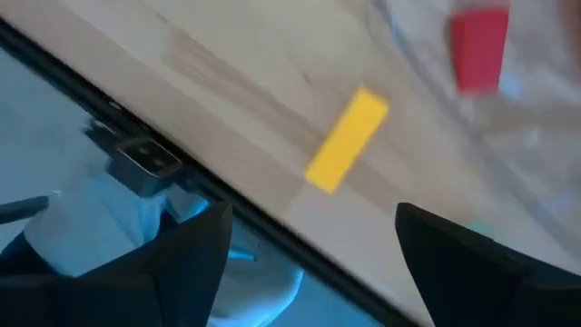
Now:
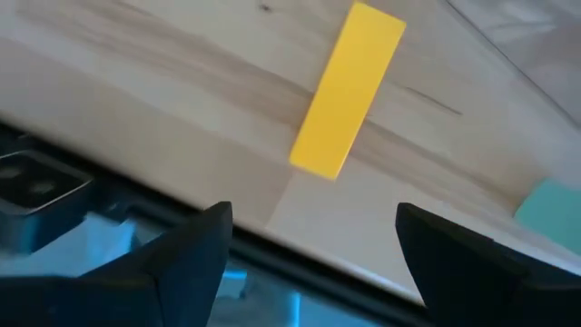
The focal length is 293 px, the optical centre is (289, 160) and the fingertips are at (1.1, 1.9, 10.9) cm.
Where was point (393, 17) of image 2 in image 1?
[380, 104]
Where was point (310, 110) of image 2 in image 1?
[321, 146]
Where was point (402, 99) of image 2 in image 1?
[384, 150]
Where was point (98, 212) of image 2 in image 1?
[178, 183]
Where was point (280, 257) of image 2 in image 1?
[289, 238]
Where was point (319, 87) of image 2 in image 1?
[329, 134]
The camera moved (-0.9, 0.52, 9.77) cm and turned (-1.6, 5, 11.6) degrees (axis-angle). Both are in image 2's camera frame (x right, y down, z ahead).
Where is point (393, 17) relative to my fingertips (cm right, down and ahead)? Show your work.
In image 1: (380, 104)
Lens distortion: small
With the camera's turn undone = (380, 104) rotated by (1.6, -5, -11.6) degrees = (340, 82)
Shift in y = 82 - 17 = 65 px
Pixels from centre = 82 - 160 = -78 px
Depth = (focal length · move down - pixels from centre · move ahead) / shift = (293 · 0.52 - (-78) · 9.77) / 65 = (152.36 - (-762.06)) / 65 = 914.42 / 65 = 14.1 cm
Right of the camera = (x - centre x) · depth / focal length = (393 - 289) · 14.1 / 293 = 5.0 cm
Down from the camera = (y - centre y) · depth / focal length = (17 - 160) · 14.1 / 293 = -6.9 cm
From the fingertips = (right, down, depth) - fingertips = (5.0, -6.9, 14.1) - (1.1, 1.9, 10.9) = (3.9, -8.8, 3.2) cm
Between the fingers? no
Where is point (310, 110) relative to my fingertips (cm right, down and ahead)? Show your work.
In image 1: (321, 146)
Lens distortion: small
With the camera's turn undone = (321, 146) rotated by (1.6, -5, -11.6) degrees = (291, 134)
Shift in y = 134 - 110 = 24 px
Pixels from centre = 134 - 160 = -26 px
Depth = (focal length · move down - pixels from centre · move ahead) / shift = (293 · 0.52 - (-26) · 9.77) / 24 = (152.36 - (-254.02)) / 24 = 406.38 / 24 = 16.9 cm
Right of the camera = (x - centre x) · depth / focal length = (310 - 289) · 16.9 / 293 = 1.2 cm
Down from the camera = (y - centre y) · depth / focal length = (110 - 160) · 16.9 / 293 = -2.9 cm
From the fingertips = (right, down, depth) - fingertips = (1.2, -2.9, 16.9) - (1.1, 1.9, 10.9) = (0.1, -4.8, 6.0) cm
Between the fingers? no
